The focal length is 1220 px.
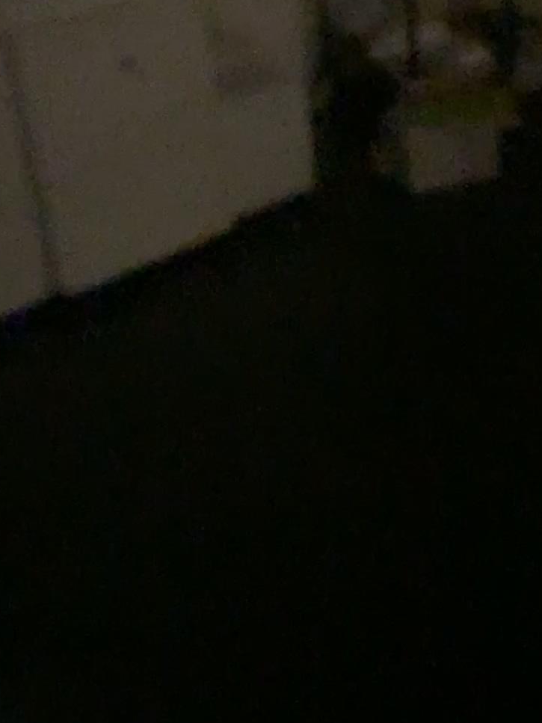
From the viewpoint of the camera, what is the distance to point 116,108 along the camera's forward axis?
3.17 m

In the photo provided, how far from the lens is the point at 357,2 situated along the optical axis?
15.2 ft

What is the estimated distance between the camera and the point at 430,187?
3741mm

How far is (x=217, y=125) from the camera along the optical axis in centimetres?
345

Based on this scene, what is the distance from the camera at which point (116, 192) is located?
327 centimetres

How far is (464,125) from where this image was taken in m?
3.69
